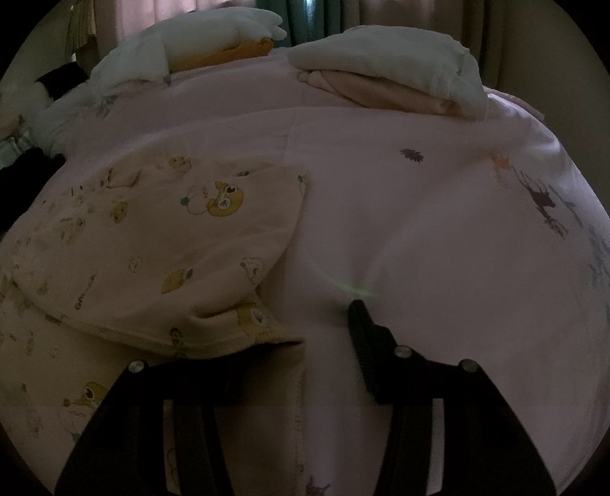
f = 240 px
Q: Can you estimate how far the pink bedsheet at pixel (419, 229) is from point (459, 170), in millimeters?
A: 102 millimeters
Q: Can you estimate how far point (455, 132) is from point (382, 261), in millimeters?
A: 206 millimeters
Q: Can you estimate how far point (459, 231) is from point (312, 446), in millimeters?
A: 143 millimeters
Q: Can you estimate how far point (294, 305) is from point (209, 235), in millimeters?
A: 63 millimeters
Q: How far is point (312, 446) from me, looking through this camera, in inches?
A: 2.6 inches
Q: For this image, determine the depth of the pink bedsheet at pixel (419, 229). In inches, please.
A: 5.1 inches
